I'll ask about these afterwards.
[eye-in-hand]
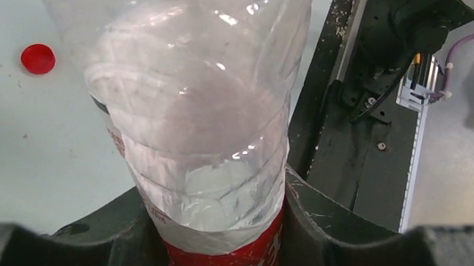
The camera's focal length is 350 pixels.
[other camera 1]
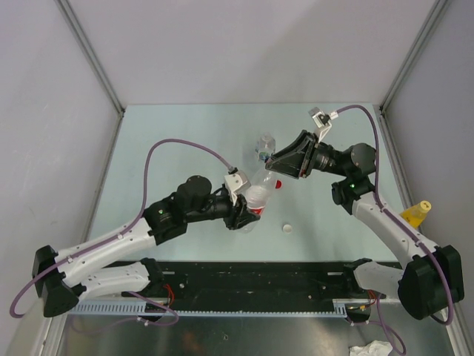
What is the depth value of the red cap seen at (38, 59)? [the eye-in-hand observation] 372 millimeters
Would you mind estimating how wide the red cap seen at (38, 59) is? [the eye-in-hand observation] 33 millimeters
